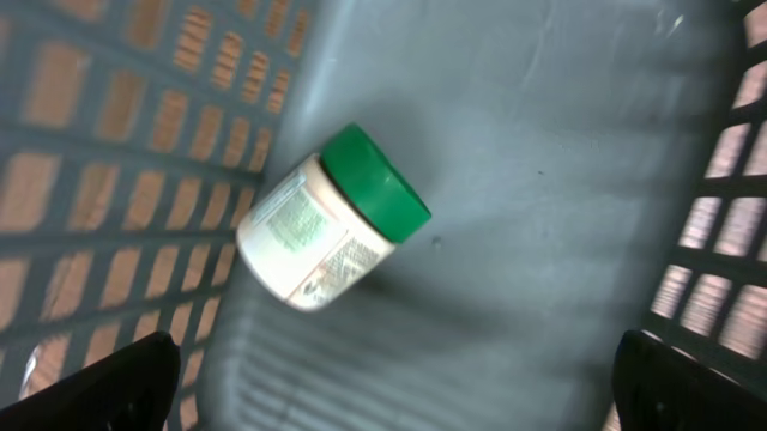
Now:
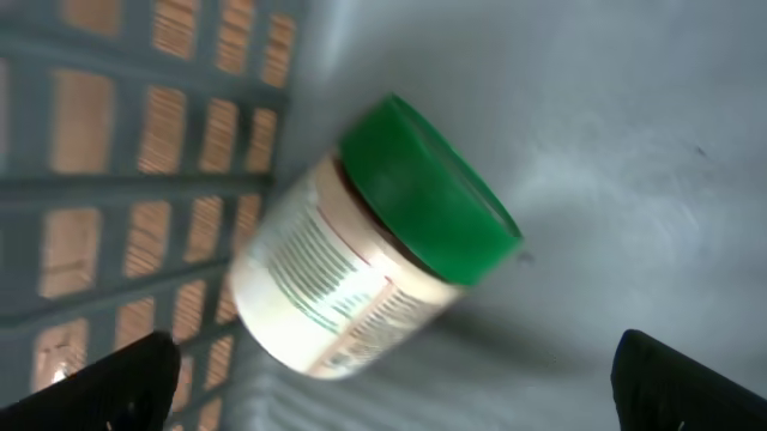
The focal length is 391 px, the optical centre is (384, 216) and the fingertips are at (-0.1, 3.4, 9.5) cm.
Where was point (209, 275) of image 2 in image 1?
[214, 242]
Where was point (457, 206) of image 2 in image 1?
[393, 189]
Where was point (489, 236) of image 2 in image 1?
[413, 211]
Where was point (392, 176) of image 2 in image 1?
[354, 168]
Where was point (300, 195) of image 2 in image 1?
[292, 179]
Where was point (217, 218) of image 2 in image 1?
[226, 201]
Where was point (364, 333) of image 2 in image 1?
[330, 267]
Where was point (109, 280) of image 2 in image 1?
[156, 227]
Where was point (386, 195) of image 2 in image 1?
[349, 180]
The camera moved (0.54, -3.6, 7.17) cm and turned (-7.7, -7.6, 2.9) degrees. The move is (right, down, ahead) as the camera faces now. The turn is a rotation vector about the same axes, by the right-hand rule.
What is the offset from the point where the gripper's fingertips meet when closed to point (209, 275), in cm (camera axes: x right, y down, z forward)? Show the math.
Same point in image 1: (214, 242)
Lens distortion: small
With the camera's turn undone = (214, 242) rotated by (7.7, 7.6, -2.9) degrees = (273, 196)
Shift in y = 196 − 275 = -79 px
Pixels from centre = 196 − 216 = -20 px
Depth = (focal length × move down − pixels from centre × move ahead) / shift = (391 × (-3.6) − (-20) × 7.17) / (-79) = (-1407.6 − (-143.4)) / (-79) = -1264.2 / (-79) = 16.0 cm
Right of the camera = (x − centre x) × depth / focal length = (209 − 384) × 16.0 / 391 = -7.2 cm
Down from the camera = (y − centre y) × depth / focal length = (275 − 216) × 16.0 / 391 = 2.4 cm
From the fingertips = (right, down, depth) − fingertips = (-7.2, 2.4, 16.0) − (-0.1, 3.4, 9.5) = (-7.1, -1.0, 6.5) cm
Would closing now pinch that exact spot? no
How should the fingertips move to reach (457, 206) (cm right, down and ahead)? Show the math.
Same point in image 1: (393, 189)
Lens distortion: small
With the camera's turn undone = (393, 189) rotated by (7.7, 7.6, -2.9) degrees = (443, 133)
Shift in y = 133 − 206 = -73 px
Pixels from centre = 133 − 216 = -83 px
Depth = (focal length × move down − pixels from centre × move ahead) / shift = (391 × (-3.6) − (-83) × 7.17) / (-73) = (-1407.6 − (-595.11)) / (-73) = -812.49 / (-73) = 11.1 cm
Right of the camera = (x − centre x) × depth / focal length = (457 − 384) × 11.1 / 391 = 2.1 cm
Down from the camera = (y − centre y) × depth / focal length = (206 − 216) × 11.1 / 391 = -0.3 cm
From the fingertips = (right, down, depth) − fingertips = (2.1, -0.3, 11.1) − (-0.1, 3.4, 9.5) = (2.2, -3.7, 1.6) cm
Would closing now pinch that exact spot? no
